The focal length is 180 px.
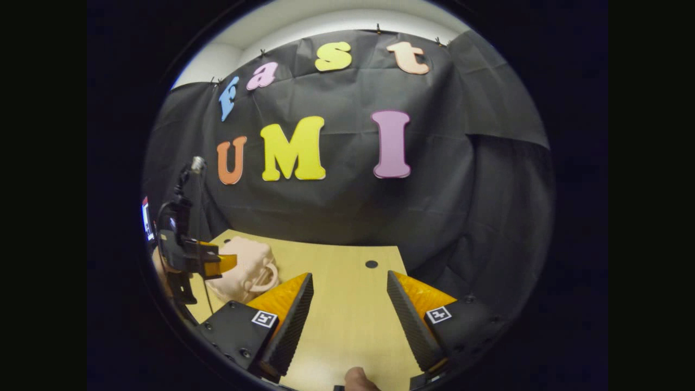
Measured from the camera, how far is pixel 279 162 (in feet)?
2.588

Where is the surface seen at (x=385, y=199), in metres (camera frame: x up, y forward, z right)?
(0.063, 0.776, 0.182)

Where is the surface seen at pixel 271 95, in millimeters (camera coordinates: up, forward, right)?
(694, 688, -384)

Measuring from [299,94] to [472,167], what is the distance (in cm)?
92.6

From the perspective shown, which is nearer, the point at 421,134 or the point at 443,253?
the point at 421,134

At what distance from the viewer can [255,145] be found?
795mm

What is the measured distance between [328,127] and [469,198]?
2.567 feet

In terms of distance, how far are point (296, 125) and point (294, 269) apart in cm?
72.9

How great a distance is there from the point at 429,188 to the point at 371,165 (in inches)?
11.46

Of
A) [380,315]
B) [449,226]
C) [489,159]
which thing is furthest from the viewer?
[449,226]

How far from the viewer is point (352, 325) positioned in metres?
0.432

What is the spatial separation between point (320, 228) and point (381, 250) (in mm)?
327

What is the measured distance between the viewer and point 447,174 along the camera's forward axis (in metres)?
0.717

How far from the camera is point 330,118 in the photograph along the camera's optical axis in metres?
0.682

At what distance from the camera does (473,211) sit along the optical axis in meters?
0.748

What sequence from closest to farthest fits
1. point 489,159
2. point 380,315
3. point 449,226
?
1. point 380,315
2. point 489,159
3. point 449,226

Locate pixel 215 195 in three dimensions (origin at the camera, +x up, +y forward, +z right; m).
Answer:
(0.126, 0.958, -0.861)

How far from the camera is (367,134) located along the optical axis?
680 millimetres

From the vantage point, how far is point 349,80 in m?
0.609

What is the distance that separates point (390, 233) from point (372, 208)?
6.79 inches

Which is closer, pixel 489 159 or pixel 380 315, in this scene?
pixel 380 315

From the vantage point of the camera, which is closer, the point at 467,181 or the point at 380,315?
the point at 380,315

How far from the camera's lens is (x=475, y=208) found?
0.730 metres
